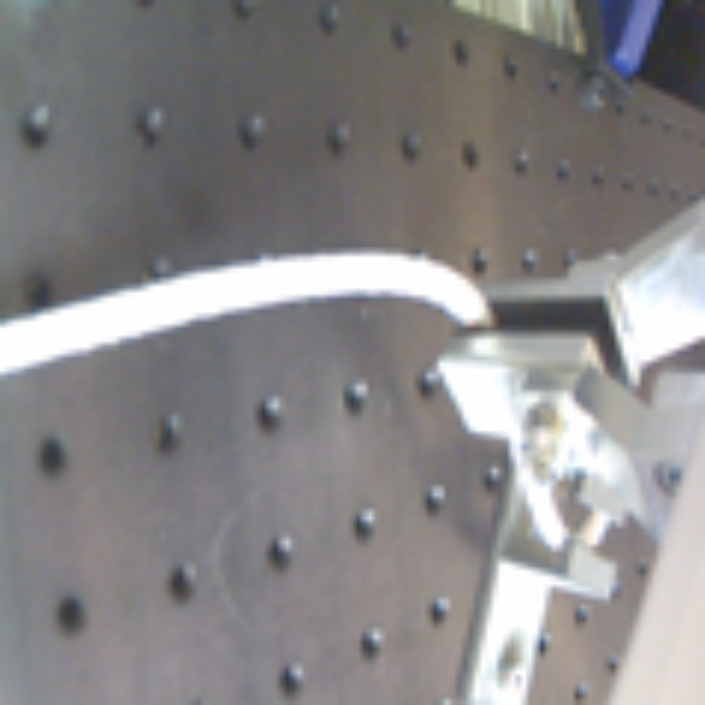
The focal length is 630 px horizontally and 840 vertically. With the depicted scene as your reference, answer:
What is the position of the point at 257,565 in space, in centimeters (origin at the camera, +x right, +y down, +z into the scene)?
(-2.1, 3.6, 13.9)

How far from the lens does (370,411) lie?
6.24 inches

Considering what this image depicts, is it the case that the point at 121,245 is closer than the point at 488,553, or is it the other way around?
the point at 121,245

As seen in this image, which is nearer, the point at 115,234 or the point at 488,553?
the point at 115,234

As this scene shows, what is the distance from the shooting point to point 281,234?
0.144m

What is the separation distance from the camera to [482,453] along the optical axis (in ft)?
0.602

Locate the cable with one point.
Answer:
(204, 299)

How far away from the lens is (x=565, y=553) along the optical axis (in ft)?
0.547

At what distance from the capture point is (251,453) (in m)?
0.139

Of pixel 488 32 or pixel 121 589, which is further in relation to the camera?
pixel 488 32

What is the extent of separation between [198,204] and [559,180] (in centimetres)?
13.4

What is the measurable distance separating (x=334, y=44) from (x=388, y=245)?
0.042 m

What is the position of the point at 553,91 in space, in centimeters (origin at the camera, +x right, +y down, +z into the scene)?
(7.3, -7.0, 21.3)

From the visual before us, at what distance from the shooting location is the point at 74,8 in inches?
4.55

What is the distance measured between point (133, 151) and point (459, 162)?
0.315 ft

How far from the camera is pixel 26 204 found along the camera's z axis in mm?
110

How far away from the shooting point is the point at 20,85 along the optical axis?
0.359 ft

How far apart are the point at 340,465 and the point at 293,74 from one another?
7.3 centimetres
